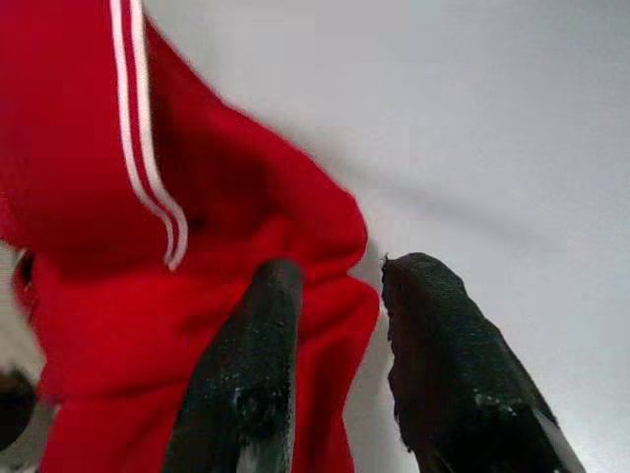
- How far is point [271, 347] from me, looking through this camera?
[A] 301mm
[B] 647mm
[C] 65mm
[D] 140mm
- [C] 65mm
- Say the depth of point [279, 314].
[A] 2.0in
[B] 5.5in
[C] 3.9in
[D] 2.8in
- [D] 2.8in
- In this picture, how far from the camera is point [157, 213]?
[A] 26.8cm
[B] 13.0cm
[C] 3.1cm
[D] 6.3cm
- [B] 13.0cm
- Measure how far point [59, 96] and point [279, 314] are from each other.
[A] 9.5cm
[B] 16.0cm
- [A] 9.5cm
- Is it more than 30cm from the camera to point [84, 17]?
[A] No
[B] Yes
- [A] No
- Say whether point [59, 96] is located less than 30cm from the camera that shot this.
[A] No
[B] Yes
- [B] Yes
